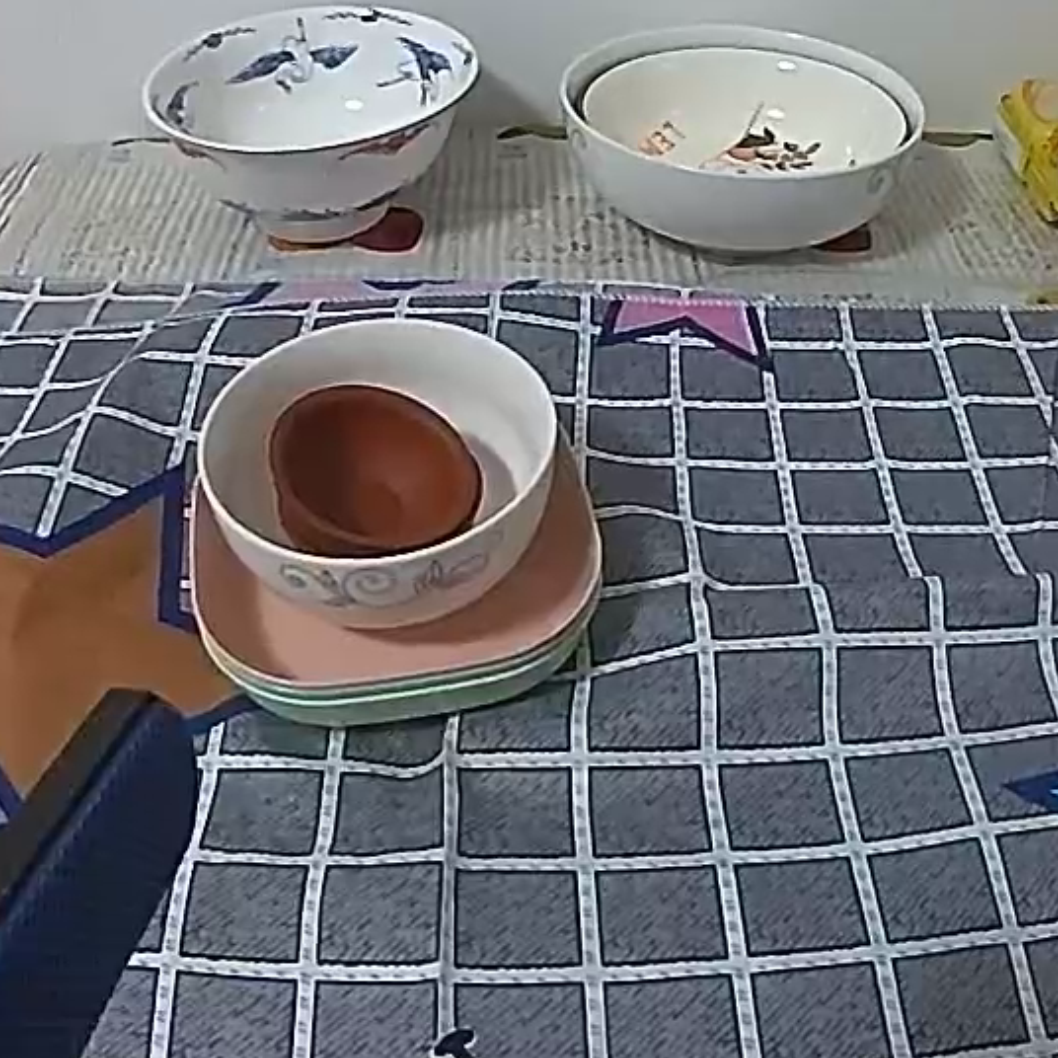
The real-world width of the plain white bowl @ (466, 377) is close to 12.0cm.
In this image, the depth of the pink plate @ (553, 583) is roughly 40.8cm.
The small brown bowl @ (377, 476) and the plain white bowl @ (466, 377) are 4.8cm apart.
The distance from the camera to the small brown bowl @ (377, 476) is 42.5cm.
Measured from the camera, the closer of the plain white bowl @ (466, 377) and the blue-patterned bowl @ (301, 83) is the plain white bowl.
